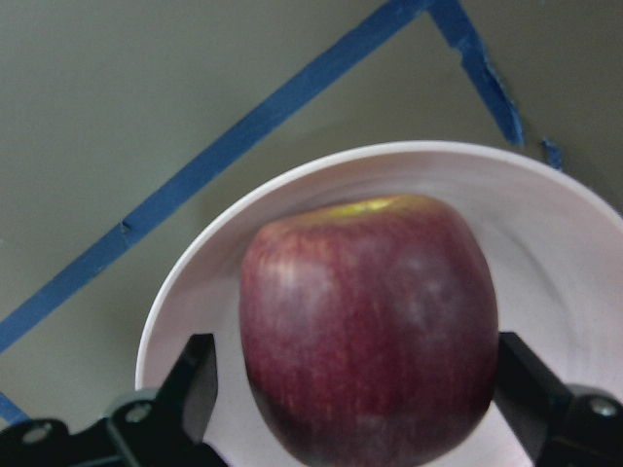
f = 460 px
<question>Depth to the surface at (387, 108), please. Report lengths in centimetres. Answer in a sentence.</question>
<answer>Along the camera's viewing axis, the surface at (387, 108) is 15.9 cm out.</answer>
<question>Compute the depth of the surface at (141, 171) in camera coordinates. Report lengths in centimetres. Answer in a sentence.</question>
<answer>The estimated depth of the surface at (141, 171) from the camera is 16.5 cm.</answer>
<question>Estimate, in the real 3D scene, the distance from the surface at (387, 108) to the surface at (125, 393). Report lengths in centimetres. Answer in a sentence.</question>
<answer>The actual distance between the surface at (387, 108) and the surface at (125, 393) is close to 15.8 cm.</answer>
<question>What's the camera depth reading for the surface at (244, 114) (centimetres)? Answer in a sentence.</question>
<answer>The depth of the surface at (244, 114) is 15.9 cm.</answer>
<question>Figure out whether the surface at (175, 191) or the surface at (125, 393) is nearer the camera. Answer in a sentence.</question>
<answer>Looking at the surface at (125, 393) and the surface at (175, 191), what sits nearer the lens is the surface at (175, 191).</answer>
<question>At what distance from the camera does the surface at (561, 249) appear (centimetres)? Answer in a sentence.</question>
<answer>The camera sees the surface at (561, 249) at a depth of 16.3 cm.</answer>
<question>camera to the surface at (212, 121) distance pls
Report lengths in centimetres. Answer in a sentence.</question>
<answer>Measured from the camera, the surface at (212, 121) is 16.0 cm away.</answer>
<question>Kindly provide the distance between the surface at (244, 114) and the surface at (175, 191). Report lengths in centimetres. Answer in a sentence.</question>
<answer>The estimated distance from the surface at (175, 191) to the surface at (244, 114) is 3.8 cm.</answer>
